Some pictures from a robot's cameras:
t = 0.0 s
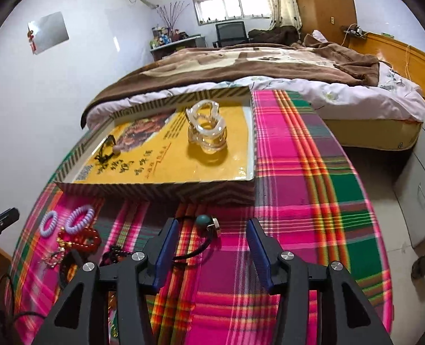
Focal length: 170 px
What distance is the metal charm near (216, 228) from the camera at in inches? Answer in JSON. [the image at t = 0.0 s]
{"value_in": 5.4}
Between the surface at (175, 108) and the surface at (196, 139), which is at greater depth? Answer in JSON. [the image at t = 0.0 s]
{"value": "surface at (175, 108)"}
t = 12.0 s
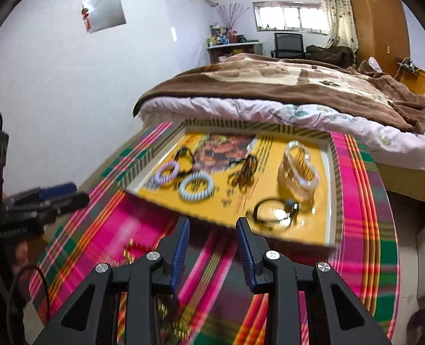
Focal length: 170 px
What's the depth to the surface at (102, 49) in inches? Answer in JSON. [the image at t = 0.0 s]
{"value_in": 48.5}
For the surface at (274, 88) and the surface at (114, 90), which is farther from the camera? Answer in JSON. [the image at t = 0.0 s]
{"value": "surface at (114, 90)"}
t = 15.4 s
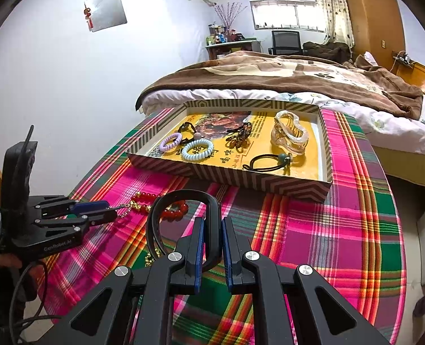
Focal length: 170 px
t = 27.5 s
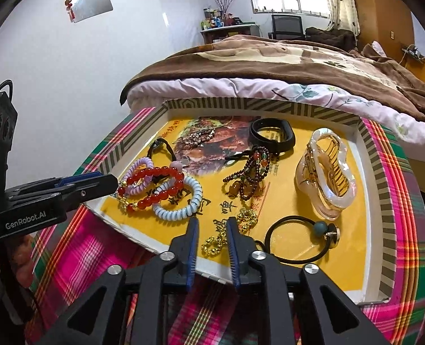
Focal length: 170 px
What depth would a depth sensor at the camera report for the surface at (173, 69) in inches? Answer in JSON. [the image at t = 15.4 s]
{"value_in": 69.7}
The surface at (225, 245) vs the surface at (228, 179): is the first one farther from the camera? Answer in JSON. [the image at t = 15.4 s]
{"value": false}
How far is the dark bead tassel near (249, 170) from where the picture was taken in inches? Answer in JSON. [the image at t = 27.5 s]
{"value_in": 6.7}
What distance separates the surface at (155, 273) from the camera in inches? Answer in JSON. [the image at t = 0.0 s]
{"value_in": 2.6}
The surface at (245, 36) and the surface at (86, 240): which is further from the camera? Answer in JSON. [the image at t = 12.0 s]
{"value": "surface at (245, 36)"}
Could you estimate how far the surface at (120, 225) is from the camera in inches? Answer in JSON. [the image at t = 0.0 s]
{"value_in": 6.6}
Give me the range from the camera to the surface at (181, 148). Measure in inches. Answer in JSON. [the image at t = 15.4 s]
{"value_in": 12.4}
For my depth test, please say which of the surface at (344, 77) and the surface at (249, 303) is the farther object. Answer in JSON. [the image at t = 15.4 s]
{"value": "surface at (344, 77)"}
